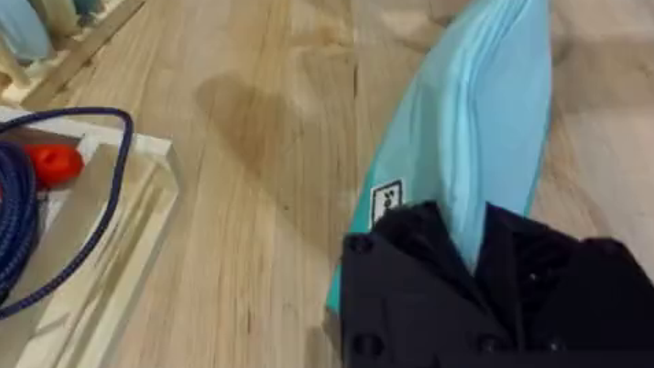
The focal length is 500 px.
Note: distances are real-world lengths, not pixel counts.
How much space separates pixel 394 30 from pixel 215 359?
0.842ft

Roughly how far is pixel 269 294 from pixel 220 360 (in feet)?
0.125

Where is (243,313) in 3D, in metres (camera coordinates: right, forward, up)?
(-0.041, 0.245, -0.063)

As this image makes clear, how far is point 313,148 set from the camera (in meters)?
0.303

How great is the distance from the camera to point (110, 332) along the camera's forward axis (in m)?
0.232

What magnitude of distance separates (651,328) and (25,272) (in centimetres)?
22.0

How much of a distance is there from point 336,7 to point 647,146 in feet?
0.770

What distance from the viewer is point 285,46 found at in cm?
35.3

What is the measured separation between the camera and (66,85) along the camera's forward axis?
0.323 meters

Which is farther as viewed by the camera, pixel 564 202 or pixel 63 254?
pixel 564 202

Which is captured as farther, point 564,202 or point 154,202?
point 564,202

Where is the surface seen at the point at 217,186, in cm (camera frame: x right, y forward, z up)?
(-6.2, 28.5, -0.1)

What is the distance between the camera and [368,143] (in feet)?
1.005

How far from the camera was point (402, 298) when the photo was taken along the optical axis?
0.118m

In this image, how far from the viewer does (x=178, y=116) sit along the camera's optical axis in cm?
31.3

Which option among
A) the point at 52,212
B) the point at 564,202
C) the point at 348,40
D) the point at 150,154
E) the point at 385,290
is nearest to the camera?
the point at 385,290

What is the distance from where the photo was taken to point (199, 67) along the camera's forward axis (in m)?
0.337

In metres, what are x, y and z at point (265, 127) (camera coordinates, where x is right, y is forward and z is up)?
(-0.038, 0.311, 0.035)

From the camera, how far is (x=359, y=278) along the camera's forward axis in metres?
0.126

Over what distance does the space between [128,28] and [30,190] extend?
0.186 metres

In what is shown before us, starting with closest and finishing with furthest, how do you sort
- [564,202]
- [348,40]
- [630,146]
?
[564,202], [630,146], [348,40]

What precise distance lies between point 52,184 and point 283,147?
12.5cm

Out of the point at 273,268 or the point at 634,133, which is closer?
the point at 273,268
